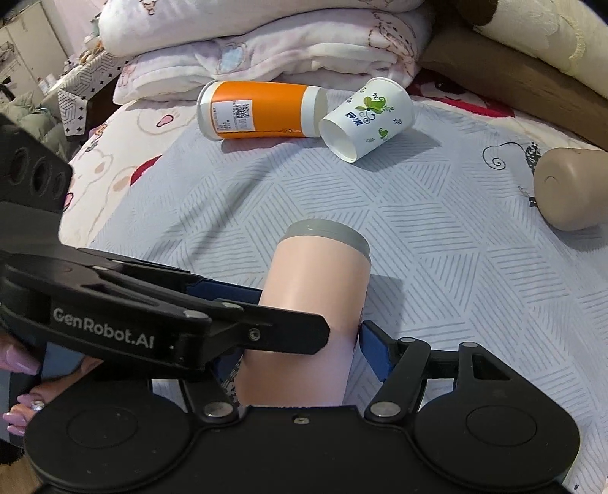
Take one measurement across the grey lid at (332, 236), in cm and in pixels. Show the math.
True size ~ 4.3 cm
Edges: (291, 226), (368, 246)
Size in the image = sqrt((368 - 291)**2 + (246 - 226)**2) = 80 px
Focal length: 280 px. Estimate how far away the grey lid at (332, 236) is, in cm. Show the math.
Depth = focal length * true size / size in the image = 280 * 4.3 / 80 = 15.1 cm
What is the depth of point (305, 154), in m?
0.30
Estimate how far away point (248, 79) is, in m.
0.38
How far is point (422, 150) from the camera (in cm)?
27.0
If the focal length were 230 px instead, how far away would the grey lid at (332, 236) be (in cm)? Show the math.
Depth = focal length * true size / size in the image = 230 * 4.3 / 80 = 12.4 cm
